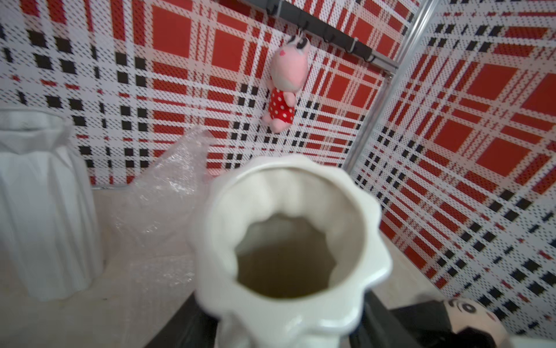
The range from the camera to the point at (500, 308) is 48.2 centimetres.
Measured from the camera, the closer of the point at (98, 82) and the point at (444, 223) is the point at (98, 82).
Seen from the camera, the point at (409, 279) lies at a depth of 52.3 centimetres.
